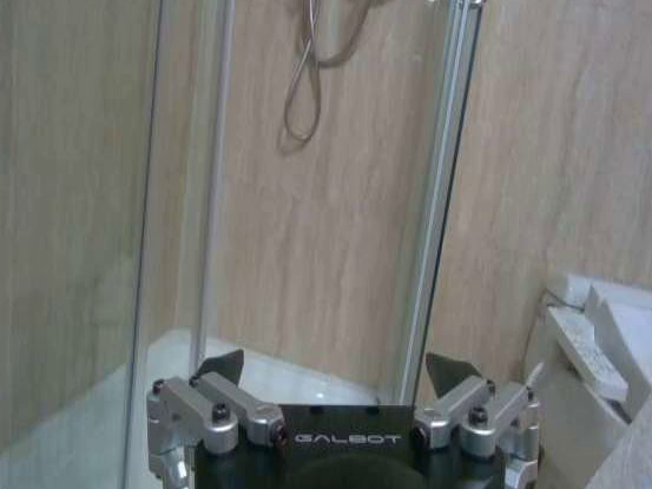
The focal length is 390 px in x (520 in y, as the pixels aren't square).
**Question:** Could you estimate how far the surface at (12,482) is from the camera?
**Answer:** Roughly 74.6 centimeters.

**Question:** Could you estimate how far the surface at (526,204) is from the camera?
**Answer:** Roughly 126.6 centimeters.

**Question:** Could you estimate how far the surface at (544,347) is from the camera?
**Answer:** Roughly 112.3 centimeters.

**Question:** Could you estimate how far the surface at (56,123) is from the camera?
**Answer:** Roughly 77.9 centimeters.

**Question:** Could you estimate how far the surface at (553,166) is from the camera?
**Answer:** Roughly 124.7 centimeters.

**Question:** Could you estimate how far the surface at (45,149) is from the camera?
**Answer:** Roughly 76.4 centimeters.

